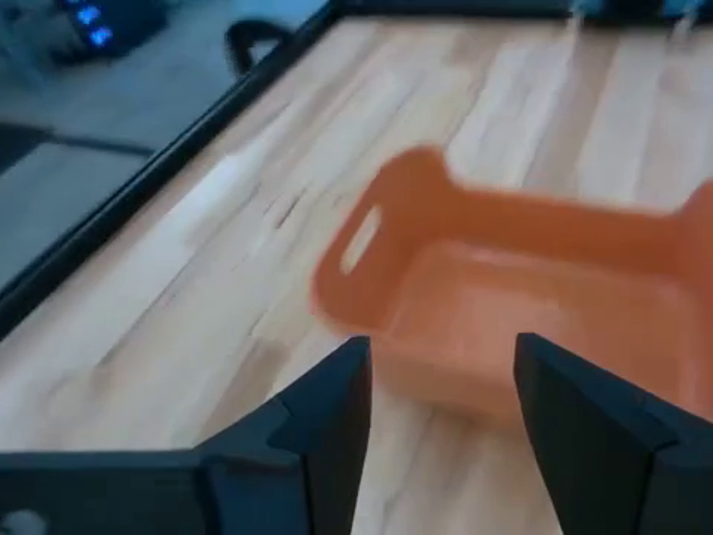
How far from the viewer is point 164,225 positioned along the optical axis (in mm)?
468

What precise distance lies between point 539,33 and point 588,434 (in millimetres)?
616

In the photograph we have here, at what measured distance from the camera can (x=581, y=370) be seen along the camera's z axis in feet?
0.267

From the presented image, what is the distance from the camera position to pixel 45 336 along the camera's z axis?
1.302 feet

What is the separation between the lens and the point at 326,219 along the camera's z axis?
0.425 m

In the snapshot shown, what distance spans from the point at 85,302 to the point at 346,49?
0.447 metres

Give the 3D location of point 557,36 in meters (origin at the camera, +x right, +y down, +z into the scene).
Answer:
(0.239, -0.275, 0.551)

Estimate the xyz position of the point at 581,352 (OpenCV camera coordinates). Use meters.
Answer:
(0.134, 0.051, 0.276)

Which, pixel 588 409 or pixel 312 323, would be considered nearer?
pixel 588 409

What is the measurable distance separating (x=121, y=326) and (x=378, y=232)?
23.0 cm

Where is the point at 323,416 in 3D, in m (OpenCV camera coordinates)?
(-0.005, 0.021, 0.068)

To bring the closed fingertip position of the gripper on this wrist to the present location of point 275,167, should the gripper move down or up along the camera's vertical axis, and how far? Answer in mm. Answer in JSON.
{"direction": "up", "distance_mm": 121}

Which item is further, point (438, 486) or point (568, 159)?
point (568, 159)

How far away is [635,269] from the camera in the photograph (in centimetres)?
28.6

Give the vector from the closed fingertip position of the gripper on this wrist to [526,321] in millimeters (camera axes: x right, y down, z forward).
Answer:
(90, 15, 191)

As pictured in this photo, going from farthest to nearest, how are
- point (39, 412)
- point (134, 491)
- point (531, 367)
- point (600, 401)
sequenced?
1. point (39, 412)
2. point (531, 367)
3. point (600, 401)
4. point (134, 491)

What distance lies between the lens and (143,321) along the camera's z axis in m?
0.388

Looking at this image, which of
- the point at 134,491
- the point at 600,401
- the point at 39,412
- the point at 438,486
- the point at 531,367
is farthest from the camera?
the point at 39,412

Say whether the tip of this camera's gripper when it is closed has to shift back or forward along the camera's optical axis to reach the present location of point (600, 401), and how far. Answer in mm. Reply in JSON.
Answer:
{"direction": "back", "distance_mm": 40}

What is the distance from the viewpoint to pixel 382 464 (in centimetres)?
26.2

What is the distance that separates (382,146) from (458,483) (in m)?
0.331

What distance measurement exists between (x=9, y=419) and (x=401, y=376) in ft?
0.915

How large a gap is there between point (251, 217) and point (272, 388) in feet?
0.616

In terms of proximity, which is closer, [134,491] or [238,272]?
[134,491]

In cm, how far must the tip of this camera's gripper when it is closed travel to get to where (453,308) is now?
21.7

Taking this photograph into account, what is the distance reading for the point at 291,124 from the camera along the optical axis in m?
0.546

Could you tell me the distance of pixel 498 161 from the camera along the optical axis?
416 millimetres
